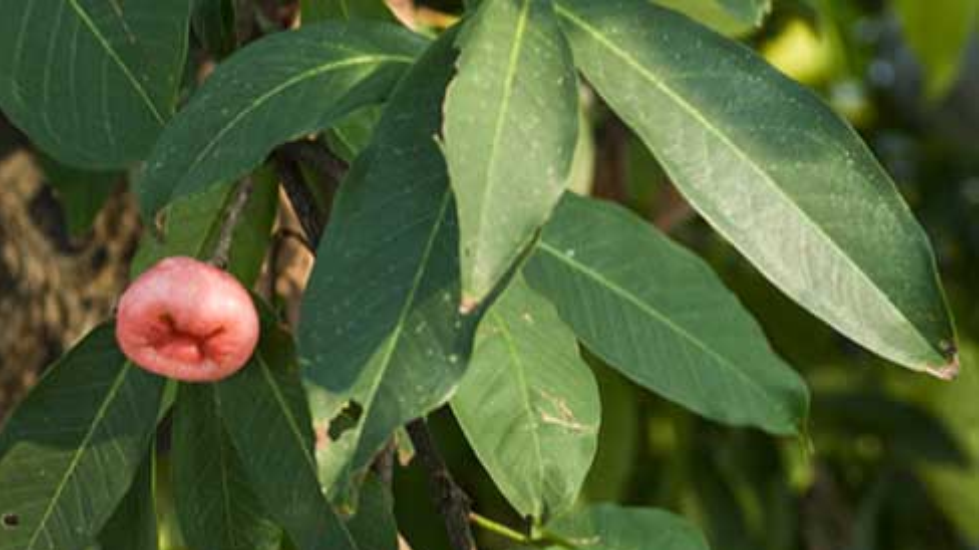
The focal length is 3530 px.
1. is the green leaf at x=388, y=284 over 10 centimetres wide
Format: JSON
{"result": false}
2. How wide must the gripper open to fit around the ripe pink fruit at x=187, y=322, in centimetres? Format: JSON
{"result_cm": 4.6}
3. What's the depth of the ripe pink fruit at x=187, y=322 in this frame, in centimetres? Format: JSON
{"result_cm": 115.9}
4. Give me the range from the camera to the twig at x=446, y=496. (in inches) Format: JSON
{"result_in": 48.5}
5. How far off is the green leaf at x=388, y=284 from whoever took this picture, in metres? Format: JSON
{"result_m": 1.107}
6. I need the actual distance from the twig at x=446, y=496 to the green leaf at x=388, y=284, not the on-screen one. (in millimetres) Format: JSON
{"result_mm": 145}
